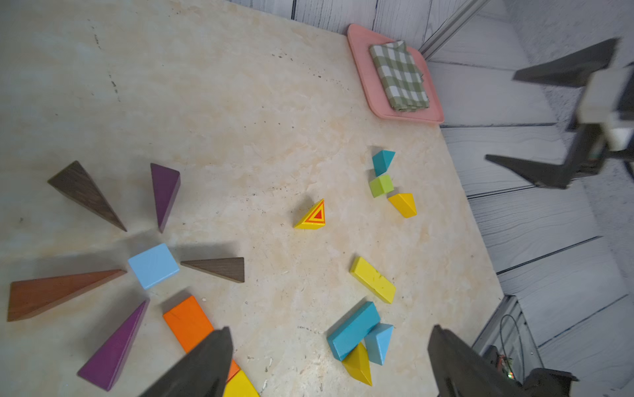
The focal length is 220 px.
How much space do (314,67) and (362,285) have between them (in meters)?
0.38

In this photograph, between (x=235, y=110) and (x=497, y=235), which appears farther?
(x=497, y=235)

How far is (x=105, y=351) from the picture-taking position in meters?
0.18

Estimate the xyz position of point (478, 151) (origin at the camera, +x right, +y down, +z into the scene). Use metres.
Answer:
(0.429, -0.155, 0.619)

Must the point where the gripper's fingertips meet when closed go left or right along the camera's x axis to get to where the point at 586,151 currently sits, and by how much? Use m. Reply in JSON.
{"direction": "right", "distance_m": 0.262}

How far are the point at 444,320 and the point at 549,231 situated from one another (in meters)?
0.37

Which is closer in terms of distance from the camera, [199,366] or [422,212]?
[199,366]

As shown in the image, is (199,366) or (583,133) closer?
(199,366)

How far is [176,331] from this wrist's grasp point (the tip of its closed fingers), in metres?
0.19

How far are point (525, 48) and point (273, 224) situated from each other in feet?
2.40

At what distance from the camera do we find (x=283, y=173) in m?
0.33

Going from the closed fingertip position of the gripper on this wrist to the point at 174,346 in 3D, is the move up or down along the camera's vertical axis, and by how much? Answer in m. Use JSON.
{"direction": "down", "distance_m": 0.074}

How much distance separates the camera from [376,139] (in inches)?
18.59

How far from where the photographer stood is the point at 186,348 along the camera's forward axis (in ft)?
0.69

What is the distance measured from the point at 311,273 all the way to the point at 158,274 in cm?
17.8

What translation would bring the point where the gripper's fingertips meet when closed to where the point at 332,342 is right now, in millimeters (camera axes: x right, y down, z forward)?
(10, 113, 200)

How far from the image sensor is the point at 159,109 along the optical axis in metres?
0.26

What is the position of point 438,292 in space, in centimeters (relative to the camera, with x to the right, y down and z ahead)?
(23.6, 15.9, 46.0)

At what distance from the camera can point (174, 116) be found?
269mm

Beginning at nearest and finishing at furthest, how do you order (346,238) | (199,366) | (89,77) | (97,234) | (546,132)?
(199,366), (97,234), (89,77), (346,238), (546,132)

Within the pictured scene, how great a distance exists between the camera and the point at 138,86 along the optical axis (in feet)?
0.84

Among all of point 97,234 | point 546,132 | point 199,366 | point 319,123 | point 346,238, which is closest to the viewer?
point 199,366

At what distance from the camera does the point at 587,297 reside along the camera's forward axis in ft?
1.79

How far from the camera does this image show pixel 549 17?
1.694 feet

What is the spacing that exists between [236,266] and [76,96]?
0.23 meters

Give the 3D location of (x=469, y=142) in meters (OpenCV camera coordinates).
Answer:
(0.413, -0.183, 0.635)

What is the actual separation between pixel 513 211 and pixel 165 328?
76.1cm
